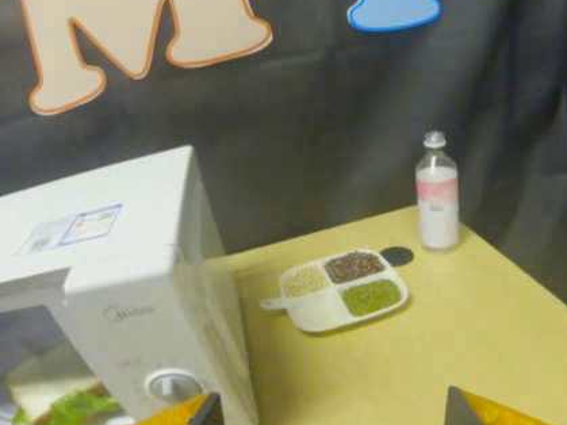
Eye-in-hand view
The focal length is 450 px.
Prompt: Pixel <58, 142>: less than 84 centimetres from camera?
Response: Yes.

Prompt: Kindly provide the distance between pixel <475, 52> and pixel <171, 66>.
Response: About 48.7 centimetres.

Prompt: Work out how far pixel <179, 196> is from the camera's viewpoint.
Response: About 36.3 centimetres.

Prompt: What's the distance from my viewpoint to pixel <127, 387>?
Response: About 29.3 centimetres.

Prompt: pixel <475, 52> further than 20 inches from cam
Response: Yes.

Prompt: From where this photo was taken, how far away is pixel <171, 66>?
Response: About 56.3 centimetres.

